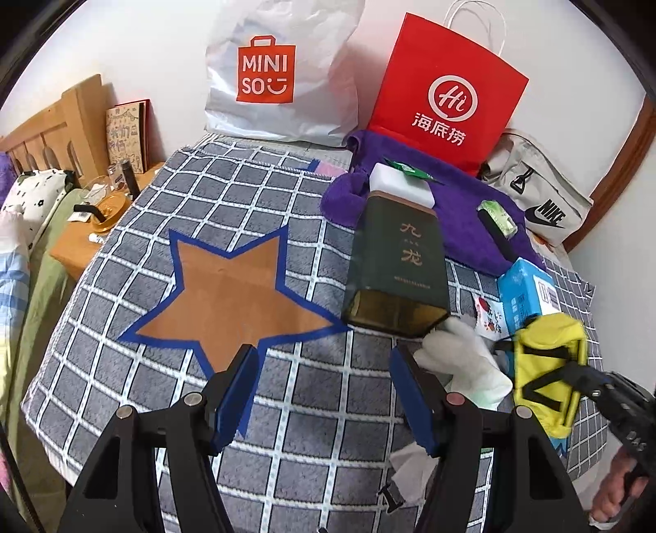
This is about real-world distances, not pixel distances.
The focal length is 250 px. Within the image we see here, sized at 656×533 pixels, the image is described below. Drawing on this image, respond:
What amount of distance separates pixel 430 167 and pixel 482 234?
14.9 centimetres

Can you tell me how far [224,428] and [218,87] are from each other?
414mm

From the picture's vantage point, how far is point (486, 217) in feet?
1.159

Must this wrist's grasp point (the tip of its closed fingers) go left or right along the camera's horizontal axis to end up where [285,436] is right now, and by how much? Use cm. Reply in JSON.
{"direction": "left", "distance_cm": 2.8}

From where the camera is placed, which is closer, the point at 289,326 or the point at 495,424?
the point at 495,424

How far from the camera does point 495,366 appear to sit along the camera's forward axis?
181 mm

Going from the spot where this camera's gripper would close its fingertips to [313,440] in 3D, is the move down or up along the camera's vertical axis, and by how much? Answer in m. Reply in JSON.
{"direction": "down", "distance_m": 0.081}

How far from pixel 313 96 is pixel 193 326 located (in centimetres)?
31.2

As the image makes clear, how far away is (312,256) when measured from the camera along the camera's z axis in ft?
0.819

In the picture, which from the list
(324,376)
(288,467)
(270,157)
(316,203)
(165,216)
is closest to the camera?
(288,467)

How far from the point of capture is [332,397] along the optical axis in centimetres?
18.3

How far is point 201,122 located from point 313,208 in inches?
18.40

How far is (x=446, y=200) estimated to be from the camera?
1.193ft

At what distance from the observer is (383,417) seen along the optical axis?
181 mm

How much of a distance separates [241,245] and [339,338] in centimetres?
13.1

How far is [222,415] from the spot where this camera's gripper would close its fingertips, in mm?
71

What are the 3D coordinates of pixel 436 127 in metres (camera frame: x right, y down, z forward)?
(0.189, -0.265, 0.334)

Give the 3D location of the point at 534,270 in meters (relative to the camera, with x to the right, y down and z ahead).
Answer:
(0.274, -0.019, 0.242)

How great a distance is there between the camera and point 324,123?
0.323m

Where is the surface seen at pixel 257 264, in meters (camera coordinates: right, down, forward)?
(-0.063, -0.019, 0.232)

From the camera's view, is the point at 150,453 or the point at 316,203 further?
the point at 316,203

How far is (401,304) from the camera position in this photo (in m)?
0.181

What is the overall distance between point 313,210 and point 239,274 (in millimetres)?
118

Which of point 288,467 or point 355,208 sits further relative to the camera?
point 355,208

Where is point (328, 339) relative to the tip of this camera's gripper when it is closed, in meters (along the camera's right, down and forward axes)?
(0.004, 0.011, 0.079)

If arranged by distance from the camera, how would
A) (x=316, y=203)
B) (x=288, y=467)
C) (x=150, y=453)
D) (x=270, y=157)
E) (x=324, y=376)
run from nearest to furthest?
(x=150, y=453)
(x=288, y=467)
(x=324, y=376)
(x=316, y=203)
(x=270, y=157)

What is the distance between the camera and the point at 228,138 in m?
0.342
